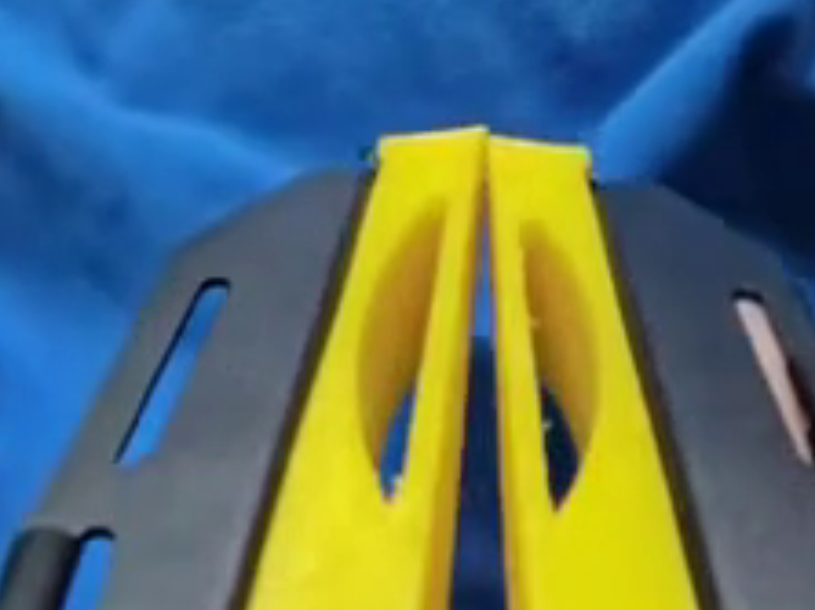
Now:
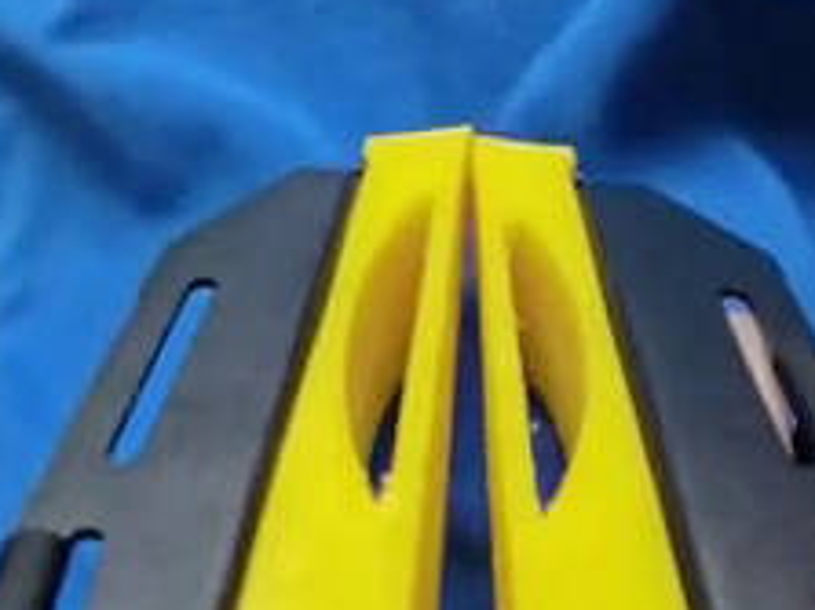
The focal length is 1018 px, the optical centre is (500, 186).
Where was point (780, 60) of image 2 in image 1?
[810, 175]
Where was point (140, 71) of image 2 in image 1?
[161, 147]
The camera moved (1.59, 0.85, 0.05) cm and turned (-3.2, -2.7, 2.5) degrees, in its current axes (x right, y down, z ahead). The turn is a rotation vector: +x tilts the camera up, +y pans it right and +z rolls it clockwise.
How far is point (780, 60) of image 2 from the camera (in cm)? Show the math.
Match in image 1: (810, 175)
Lens distortion: small
Corrected for the turn = (810, 175) rotated by (3.2, 2.7, -2.5) degrees = (862, 103)
Shift in x = 862 - 780 = 82 px
Pixels from centre = 862 - 500 = 362 px
Depth = (focal length * move right - pixels from centre * move ahead) / shift = (1018 * 1.59 - 362 * 0.05) / 82 = (1618.62 - 18.1) / 82 = 1600.52 / 82 = 19.5 cm
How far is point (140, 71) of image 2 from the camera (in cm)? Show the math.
Match in image 1: (161, 147)
Lens distortion: too large to triangulate
Estimated depth: about 21.8 cm
